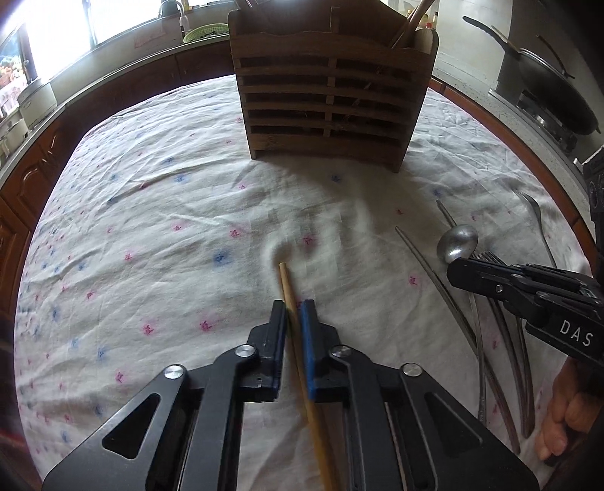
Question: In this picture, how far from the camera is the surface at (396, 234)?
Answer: It's roughly 153 mm from the lens.

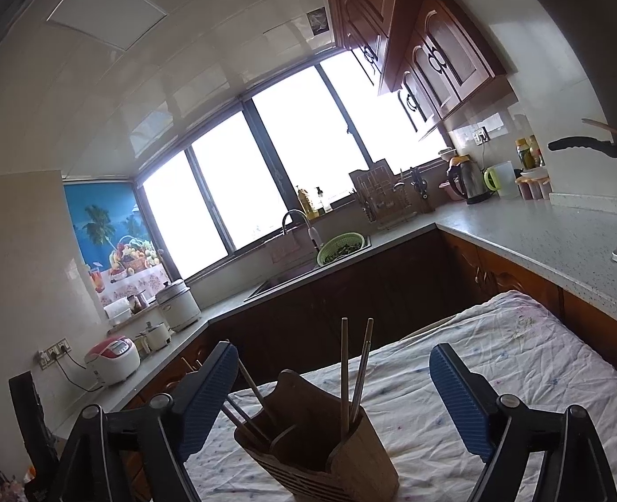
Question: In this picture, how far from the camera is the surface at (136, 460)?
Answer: It's roughly 696 mm from the lens.

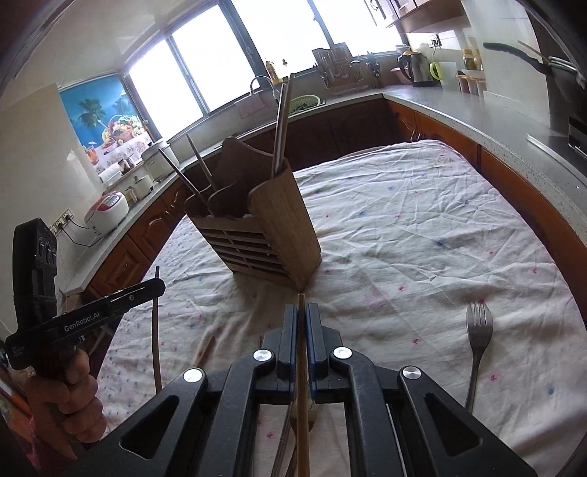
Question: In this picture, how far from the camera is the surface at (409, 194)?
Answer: It's roughly 326 mm from the lens.

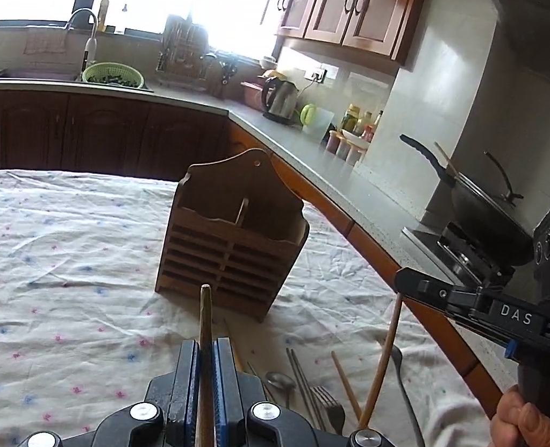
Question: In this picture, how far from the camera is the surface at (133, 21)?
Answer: It's roughly 1619 mm from the lens.

